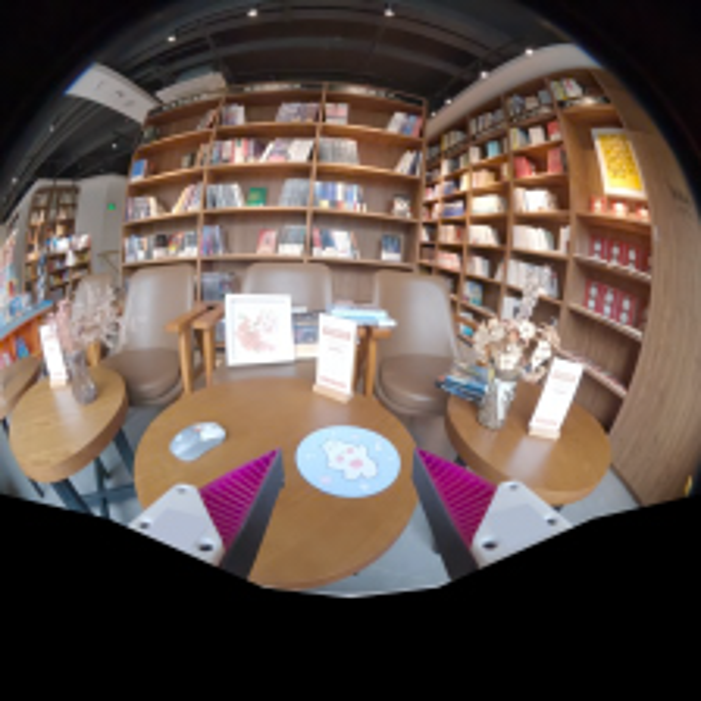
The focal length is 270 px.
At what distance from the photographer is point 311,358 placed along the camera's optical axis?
1.165m

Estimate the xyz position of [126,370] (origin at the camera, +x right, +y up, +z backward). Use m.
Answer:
(-0.937, -0.090, -0.849)

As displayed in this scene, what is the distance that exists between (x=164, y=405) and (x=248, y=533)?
3.474 feet

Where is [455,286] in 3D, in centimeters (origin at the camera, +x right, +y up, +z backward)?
(148.8, 89.7, -363.5)

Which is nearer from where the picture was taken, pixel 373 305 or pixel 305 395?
pixel 305 395

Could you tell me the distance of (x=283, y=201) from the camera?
1.789m

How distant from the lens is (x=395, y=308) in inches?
52.28

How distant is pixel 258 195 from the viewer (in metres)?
1.882

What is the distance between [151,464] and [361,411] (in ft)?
1.639

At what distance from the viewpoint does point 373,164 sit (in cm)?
200.0

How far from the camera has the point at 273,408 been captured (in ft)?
2.093

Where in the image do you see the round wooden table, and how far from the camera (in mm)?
(298,533), 331 mm

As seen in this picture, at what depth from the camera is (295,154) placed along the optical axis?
1633 mm

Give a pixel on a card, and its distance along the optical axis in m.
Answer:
[558,399], 0.547 m

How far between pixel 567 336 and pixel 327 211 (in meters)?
2.090

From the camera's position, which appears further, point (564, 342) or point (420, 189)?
point (420, 189)

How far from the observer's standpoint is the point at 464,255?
2952 mm

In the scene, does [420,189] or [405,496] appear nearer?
[405,496]

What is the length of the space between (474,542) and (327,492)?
15.84 inches
